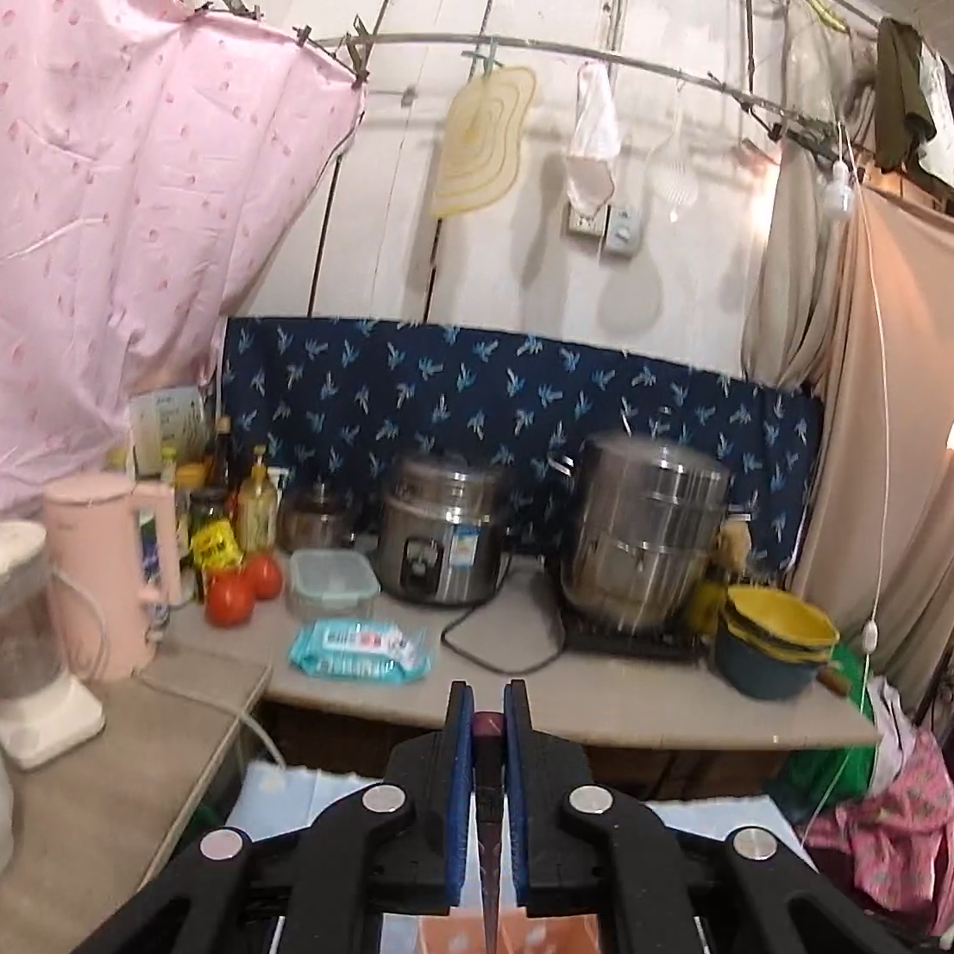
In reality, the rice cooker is 221 millimetres wide.
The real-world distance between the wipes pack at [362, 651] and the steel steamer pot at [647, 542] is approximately 482 millimetres.
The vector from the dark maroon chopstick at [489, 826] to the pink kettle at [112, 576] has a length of 613 millimetres.
